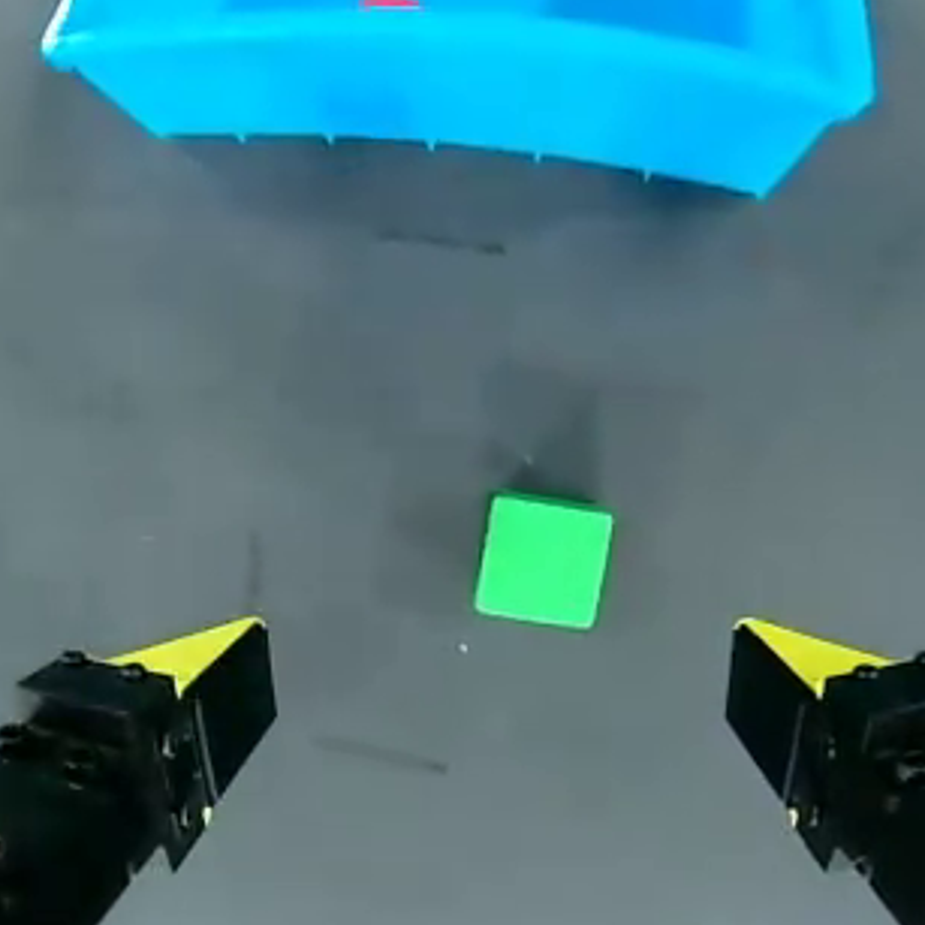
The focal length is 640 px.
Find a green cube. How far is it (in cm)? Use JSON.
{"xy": [540, 558], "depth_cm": 15.0}
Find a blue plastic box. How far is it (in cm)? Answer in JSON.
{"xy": [477, 112], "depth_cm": 16.4}
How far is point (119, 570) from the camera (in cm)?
17.7
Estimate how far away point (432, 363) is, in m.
0.18
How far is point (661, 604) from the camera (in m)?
0.17
